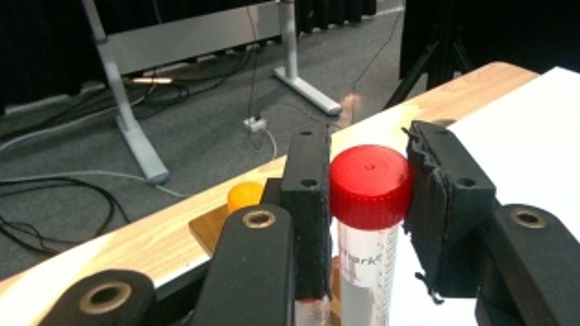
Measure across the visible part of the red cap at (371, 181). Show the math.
Actual size: about 1.9 cm
Edge pixels: (371, 145), (371, 228)
Size in the image = 228 - 145 = 83 px
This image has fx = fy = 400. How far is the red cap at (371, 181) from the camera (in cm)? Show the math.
Distance from the camera = focal length * actual size / size in the image = 400 * 1.9 / 83 = 9.2 cm
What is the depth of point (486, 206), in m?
0.073
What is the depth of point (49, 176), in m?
1.374
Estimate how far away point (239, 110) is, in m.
1.740
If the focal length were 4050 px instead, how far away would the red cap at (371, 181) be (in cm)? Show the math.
Distance from the camera = focal length * actual size / size in the image = 4050 * 1.9 / 83 = 92.7 cm
